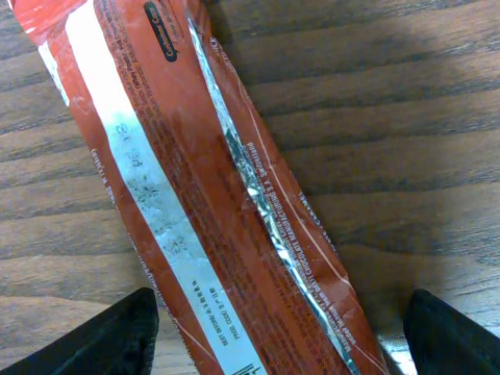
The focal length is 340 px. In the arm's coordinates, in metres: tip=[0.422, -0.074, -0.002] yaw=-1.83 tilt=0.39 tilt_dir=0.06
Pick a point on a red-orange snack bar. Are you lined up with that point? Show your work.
Red-orange snack bar: pixel (247, 272)
Where the gripper would land: (280, 297)
Error right in the image ≈ -0.007 m
Error up in the image ≈ 0.014 m
Image right, in the arm's axes = (cos(yaw), sin(yaw)) = (cos(-1.83), sin(-1.83)) = (-0.256, -0.967)
Image up, in the arm's axes = (-sin(yaw), cos(yaw)) = (0.967, -0.256)
Move = error right · image right + error up · image up = -0.007 · (-0.256, -0.967) + 0.014 · (0.967, -0.256) = (0.015, 0.003) m
New position = tip + move = (0.422, -0.074) + (0.015, 0.003) = (0.437, -0.071) m
Distance to move = √(0.015² + 0.003²) = 0.015 m
Lined up (within 0.02 m)? 0.015 < 0.02, so yes
